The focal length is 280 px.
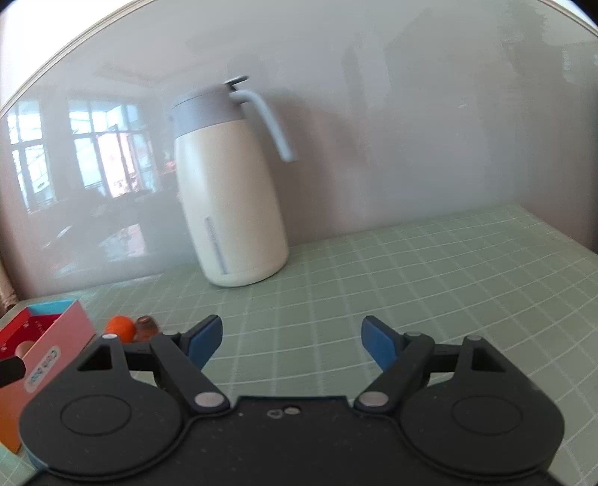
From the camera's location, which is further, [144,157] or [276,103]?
[144,157]

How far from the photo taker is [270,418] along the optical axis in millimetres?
52

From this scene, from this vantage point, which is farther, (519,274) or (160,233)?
(160,233)

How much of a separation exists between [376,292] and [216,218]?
0.662 ft

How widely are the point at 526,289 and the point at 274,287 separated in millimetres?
296

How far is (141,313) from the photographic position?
1.136 ft

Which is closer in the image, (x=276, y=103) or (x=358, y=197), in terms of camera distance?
(x=276, y=103)

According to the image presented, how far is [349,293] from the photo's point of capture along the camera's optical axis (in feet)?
0.973

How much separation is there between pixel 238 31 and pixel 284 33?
0.077 m

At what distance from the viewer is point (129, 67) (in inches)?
13.98

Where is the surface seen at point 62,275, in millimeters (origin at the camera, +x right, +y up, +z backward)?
(-570, -53, -517)

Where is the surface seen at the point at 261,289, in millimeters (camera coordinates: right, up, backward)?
(-40, -44, -346)

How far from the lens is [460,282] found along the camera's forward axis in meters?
0.262

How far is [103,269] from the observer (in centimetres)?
50.7

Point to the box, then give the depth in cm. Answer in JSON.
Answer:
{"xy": [60, 337], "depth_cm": 24.0}

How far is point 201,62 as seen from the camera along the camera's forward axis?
36.1cm

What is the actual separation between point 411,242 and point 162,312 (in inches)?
14.08

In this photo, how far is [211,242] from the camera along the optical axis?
33.6 cm
